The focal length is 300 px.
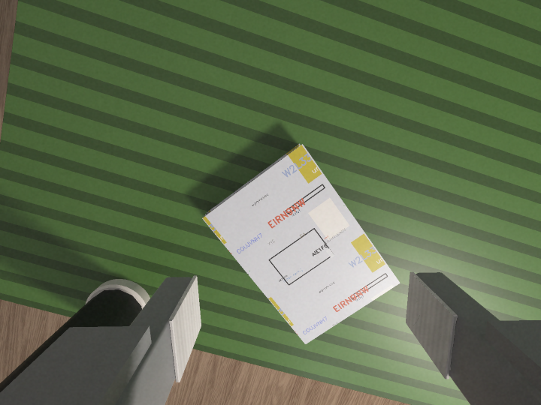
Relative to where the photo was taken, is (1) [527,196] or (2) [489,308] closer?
(1) [527,196]

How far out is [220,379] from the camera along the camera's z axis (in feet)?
4.079

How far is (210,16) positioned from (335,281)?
0.374 m

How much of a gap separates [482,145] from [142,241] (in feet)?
1.595

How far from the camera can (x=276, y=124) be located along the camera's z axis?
0.390 metres

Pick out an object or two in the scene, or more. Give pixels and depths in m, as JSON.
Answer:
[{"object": "book", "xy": [301, 245], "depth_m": 0.389}]

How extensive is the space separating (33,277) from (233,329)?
30.0cm

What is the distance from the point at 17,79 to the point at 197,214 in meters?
0.280

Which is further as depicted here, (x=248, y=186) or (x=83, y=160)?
(x=83, y=160)

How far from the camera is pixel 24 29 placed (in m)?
0.362

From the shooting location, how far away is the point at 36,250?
1.378 ft

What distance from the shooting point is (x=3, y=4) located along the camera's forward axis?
94.3 centimetres

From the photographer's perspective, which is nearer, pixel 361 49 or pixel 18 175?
pixel 361 49

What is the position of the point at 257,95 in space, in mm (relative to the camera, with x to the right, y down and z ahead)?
(-17, -138, 382)

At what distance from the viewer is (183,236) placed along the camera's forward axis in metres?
0.420

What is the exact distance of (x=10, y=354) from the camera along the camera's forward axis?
1203 mm

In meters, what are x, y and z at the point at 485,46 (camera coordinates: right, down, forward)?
(0.272, -0.198, 0.374)

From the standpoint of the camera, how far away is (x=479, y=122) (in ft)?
1.291
